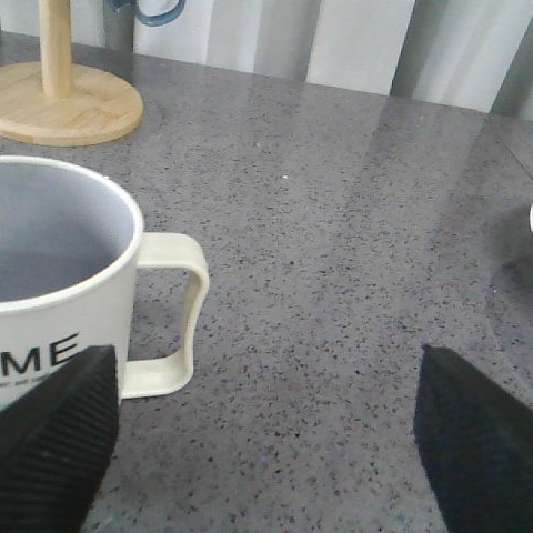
the cup at (33, 244) horizontal offset from tool tip	left: 10 cm
